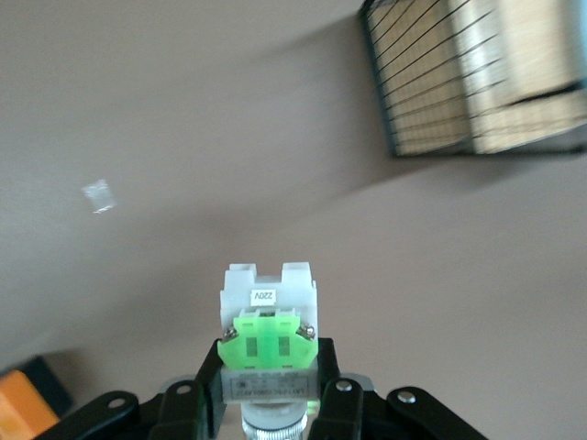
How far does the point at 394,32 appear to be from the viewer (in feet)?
1.015

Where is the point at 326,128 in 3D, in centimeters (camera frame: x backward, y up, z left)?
(-38.7, 10.4, -3.3)

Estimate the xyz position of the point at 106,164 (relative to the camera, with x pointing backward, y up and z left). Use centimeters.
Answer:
(-37.1, 6.3, 19.9)

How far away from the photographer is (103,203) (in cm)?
37.8

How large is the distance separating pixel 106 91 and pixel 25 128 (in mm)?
91

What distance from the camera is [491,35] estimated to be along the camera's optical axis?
22.7cm

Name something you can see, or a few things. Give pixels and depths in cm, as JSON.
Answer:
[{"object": "red button", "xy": [269, 340], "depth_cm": 13.3}]

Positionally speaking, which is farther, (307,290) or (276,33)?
(276,33)

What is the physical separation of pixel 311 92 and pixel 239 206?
145mm

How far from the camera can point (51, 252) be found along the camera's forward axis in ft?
1.254

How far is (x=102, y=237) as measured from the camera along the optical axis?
1.261 feet

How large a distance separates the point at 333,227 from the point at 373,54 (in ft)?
0.627

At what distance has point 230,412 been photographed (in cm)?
43.9

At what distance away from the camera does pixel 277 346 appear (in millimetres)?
133

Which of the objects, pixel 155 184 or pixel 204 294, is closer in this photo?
pixel 155 184

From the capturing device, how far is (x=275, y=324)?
13.2 cm

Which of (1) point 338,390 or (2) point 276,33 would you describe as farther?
(2) point 276,33

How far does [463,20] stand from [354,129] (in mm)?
173
